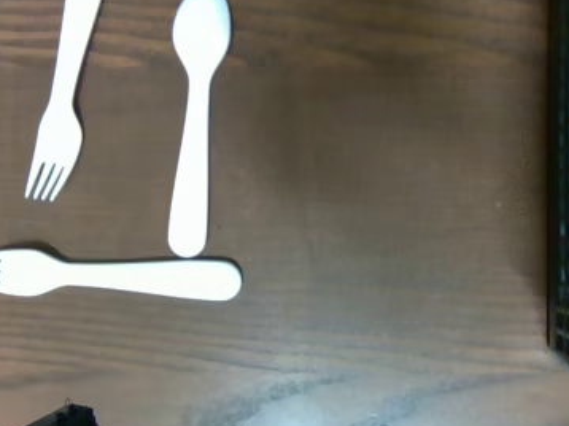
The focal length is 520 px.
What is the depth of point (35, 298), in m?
0.304
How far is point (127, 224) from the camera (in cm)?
30.4
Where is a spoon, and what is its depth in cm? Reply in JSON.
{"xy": [204, 11], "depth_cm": 30.2}
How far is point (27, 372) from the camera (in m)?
0.304
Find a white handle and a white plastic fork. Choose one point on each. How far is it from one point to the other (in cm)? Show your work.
White handle: pixel (204, 280), depth ~ 30.1 cm
White plastic fork: pixel (13, 272), depth ~ 30.2 cm
Difference across the image ~ 11.3 cm
Depth difference = 30.2 - 30.1 = 0.1 cm
Straight-line distance = sqrt(difference across the image**2 + depth difference**2) = sqrt(11.3**2 + 0.1**2) = 11.3 cm
